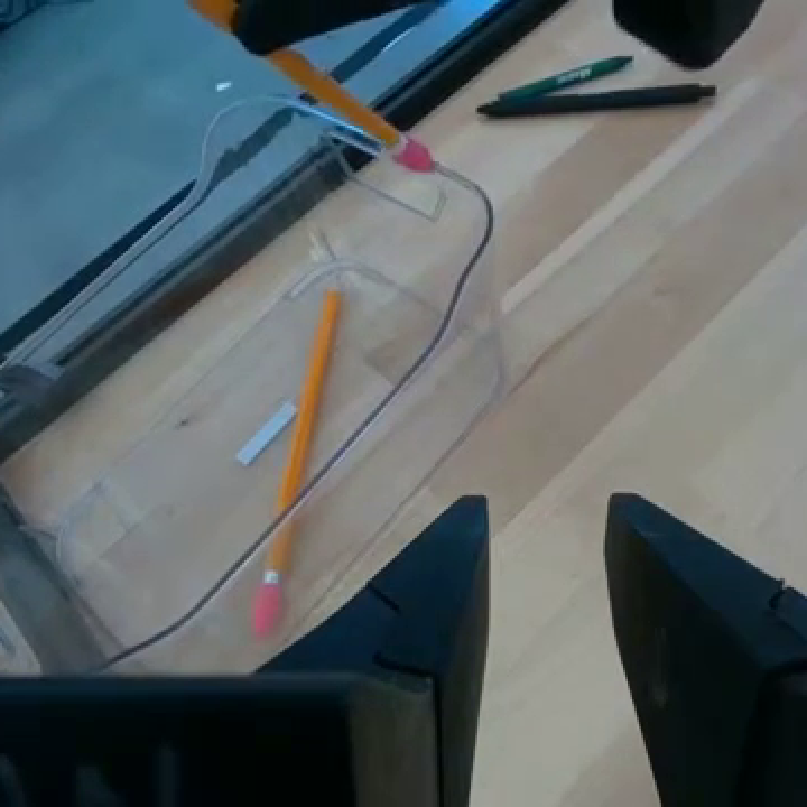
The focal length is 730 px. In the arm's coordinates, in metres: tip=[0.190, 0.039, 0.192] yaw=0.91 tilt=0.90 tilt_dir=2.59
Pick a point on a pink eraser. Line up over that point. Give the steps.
Pink eraser: pixel (270, 595)
Spot straight below the gripper: (575, 730)
Error right in the picture ≈ -0.138 m
Error up in the picture ≈ 0.062 m
Picture right, in the arm's axes = (cos(yaw), sin(yaw)) = (cos(0.91), sin(0.91)) = (0.614, 0.790)
Picture up, in the arm's axes = (-sin(yaw), cos(yaw)) = (-0.790, 0.614)
Move = error right × picture right + error up × picture up = -0.138 × (0.614, 0.790) + 0.062 × (-0.790, 0.614) = (-0.134, -0.071) m
New position = tip + move = (0.190, 0.039) + (-0.134, -0.071) = (0.056, -0.032) m
Distance to move = √((-0.134)² + (-0.071)²) = 0.152 m
Lined up to begin with (within 0.02 m)? 0.152 ≥ 0.02, so no
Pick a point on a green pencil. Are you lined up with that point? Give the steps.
Green pencil: pixel (608, 66)
Spot straight below the gripper: (575, 730)
Error right in the picture ≈ 0.049 m
Error up in the picture ≈ 0.389 m
Picture right, in the arm's axes = (cos(yaw), sin(yaw)) = (cos(0.91), sin(0.91)) = (0.614, 0.790)
Picture up, in the arm's axes = (-sin(yaw), cos(yaw)) = (-0.790, 0.614)
Move = error right × picture right + error up × picture up = 0.049 × (0.614, 0.790) + 0.389 × (-0.790, 0.614) = (-0.277, 0.278) m
New position = tip + move = (0.190, 0.039) + (-0.277, 0.278) = (-0.087, 0.317) m
Distance to move = √((-0.277)² + 0.278²) = 0.392 m
Lined up (within 0.02 m)? 0.392 ≥ 0.02, so no
